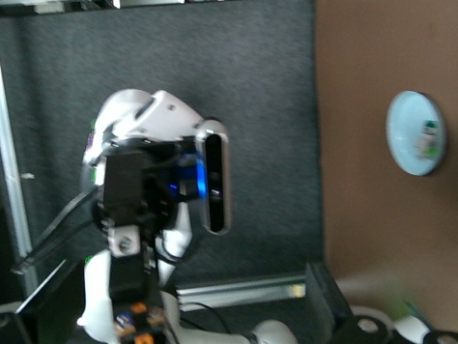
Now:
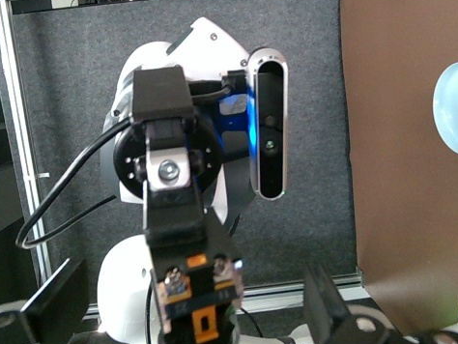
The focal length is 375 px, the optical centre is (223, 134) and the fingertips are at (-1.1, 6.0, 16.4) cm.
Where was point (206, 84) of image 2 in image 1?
[165, 145]
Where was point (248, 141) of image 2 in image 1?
[198, 191]
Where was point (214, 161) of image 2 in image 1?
[169, 210]
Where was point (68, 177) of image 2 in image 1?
[58, 225]
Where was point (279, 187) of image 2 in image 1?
[222, 225]
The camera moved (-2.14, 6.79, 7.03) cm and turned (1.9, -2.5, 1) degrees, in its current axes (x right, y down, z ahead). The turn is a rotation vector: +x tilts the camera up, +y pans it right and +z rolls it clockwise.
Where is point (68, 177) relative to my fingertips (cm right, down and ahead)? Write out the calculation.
Match in image 1: (58, 225)
Lens distortion: small
Without the rotation = (58, 225) rotated by (-1.9, 2.5, -1) degrees = (78, 239)
Parallax in y = 239 − 177 = 62 px
Pixels from centre = 239 − 134 = 105 px
Depth = (focal length × move down − pixels from centre × move ahead) ÷ parallax = (375 × 6.79 − 105 × 7.03) ÷ 62 = (2546.25 − 738.15) ÷ 62 = 1808.1 ÷ 62 = 29.2 cm
Right of the camera = (x − centre x) × depth ÷ focal length = (68 − 223) × 29.2 ÷ 375 = -12.1 cm
Down from the camera = (y − centre y) × depth ÷ focal length = (177 − 134) × 29.2 ÷ 375 = 3.3 cm
Offset = (right, down, depth) − fingertips = (-12.1, 3.3, 29.2) − (-1.1, 6.0, 16.4) = (-11.0, -2.7, 12.8) cm
Between the fingers? no
